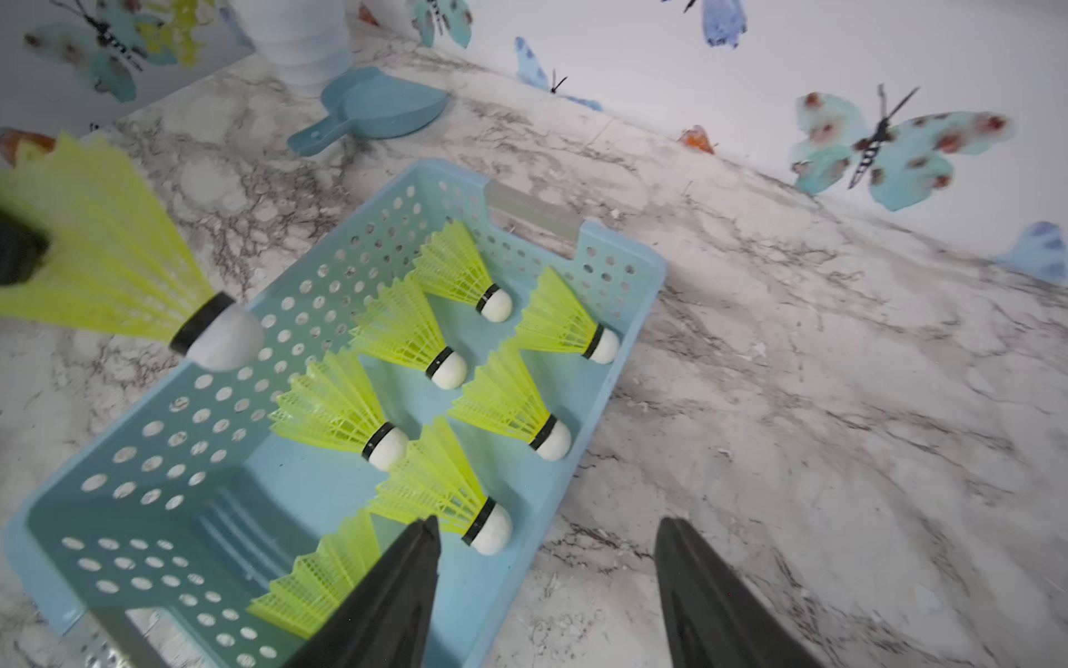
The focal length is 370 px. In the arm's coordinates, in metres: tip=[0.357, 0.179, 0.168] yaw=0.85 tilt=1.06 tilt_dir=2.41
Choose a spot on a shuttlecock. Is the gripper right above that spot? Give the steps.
Shuttlecock: at (431, 485)
Where the gripper would land: (533, 580)
Gap right in the image ~ -0.057 m
Gap up in the image ~ 0.039 m
Image right, in the arm's axes = (cos(yaw), sin(yaw)) = (cos(0.85), sin(0.85)) = (0.660, 0.751)
Image up, in the arm's axes = (-sin(yaw), cos(yaw)) = (-0.751, 0.660)
Move = gap right * image right + gap up * image up = -0.057 * (0.660, 0.751) + 0.039 * (-0.751, 0.660) = (-0.067, -0.017) m
New position = tip + move = (0.357, 0.179) + (-0.067, -0.017) = (0.290, 0.162) m
Length of the move = sqrt((-0.067)**2 + (-0.017)**2) = 0.069 m
Lined up (within 0.02 m)? 0.069 >= 0.02, so no
